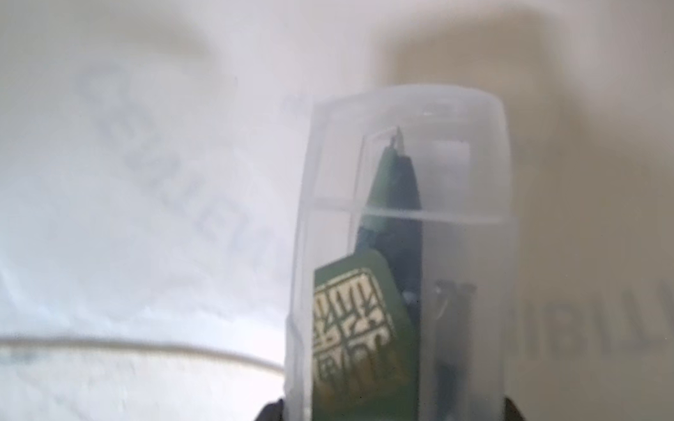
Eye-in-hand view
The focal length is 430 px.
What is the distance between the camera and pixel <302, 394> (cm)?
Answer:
It's 8.7cm away.
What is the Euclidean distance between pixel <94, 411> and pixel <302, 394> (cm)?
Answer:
They're about 12.7cm apart.
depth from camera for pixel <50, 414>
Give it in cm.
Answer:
18.3cm or so.
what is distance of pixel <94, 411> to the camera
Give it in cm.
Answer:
That's 17.6cm.
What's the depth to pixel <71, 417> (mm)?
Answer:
180mm.
